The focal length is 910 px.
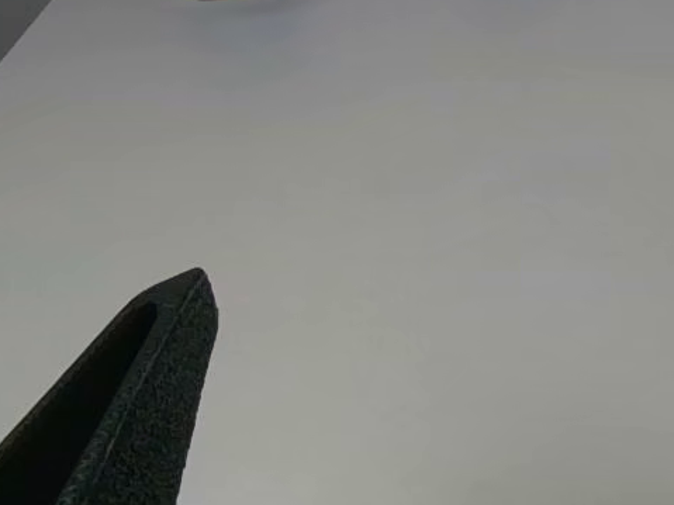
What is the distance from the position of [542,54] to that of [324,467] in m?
0.244

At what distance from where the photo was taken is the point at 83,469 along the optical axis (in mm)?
91

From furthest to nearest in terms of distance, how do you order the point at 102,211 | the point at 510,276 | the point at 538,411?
the point at 102,211, the point at 510,276, the point at 538,411

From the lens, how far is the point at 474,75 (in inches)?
16.66

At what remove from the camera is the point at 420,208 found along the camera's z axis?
35.3 centimetres

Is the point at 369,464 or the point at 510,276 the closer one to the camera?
the point at 369,464

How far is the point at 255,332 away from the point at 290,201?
7.3 centimetres

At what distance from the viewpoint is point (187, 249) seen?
1.191ft

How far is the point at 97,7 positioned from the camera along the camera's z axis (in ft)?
1.834

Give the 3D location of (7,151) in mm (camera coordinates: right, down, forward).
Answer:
(-144, -44, 449)

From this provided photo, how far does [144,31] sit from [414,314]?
0.283 metres

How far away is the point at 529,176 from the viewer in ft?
1.164

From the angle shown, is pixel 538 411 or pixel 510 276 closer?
pixel 538 411

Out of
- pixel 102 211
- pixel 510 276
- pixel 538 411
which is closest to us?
pixel 538 411

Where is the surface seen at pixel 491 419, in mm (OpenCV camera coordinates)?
(47, 50, 266)

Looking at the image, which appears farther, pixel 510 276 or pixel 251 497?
pixel 510 276

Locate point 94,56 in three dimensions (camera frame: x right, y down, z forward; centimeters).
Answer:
(-12.0, -10.0, 51.0)

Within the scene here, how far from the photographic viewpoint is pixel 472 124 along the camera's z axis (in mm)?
392

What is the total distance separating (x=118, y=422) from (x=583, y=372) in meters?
0.202

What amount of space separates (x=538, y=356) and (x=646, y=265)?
5.6cm

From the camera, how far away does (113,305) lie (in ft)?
1.138

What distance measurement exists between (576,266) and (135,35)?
0.306 meters

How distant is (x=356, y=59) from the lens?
45.4cm
